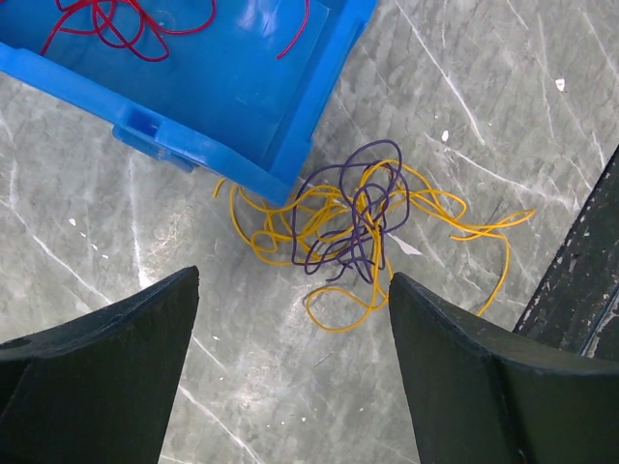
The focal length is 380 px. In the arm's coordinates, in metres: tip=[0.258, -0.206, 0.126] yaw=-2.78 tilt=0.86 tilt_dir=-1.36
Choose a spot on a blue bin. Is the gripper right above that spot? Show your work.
Blue bin: at (226, 108)
Going straight down, the gripper lands at: (273, 253)
Gap right in the picture ≈ -0.032 m
Gap up in the picture ≈ 0.097 m
Picture right, in the arm's axes = (cos(yaw), sin(yaw)) = (cos(-2.78), sin(-2.78)) = (-0.935, -0.354)
Picture up, in the arm's axes = (-sin(yaw), cos(yaw)) = (0.354, -0.935)
Move = gap right · picture right + gap up · picture up = -0.032 · (-0.935, -0.354) + 0.097 · (0.354, -0.935) = (0.064, -0.079) m
Goal = tip + move = (0.258, -0.206) + (0.064, -0.079) = (0.322, -0.285) m
Distance to move = √(0.064² + (-0.079)²) = 0.102 m
Lined up (within 0.02 m)? 0.102 ≥ 0.02, so no
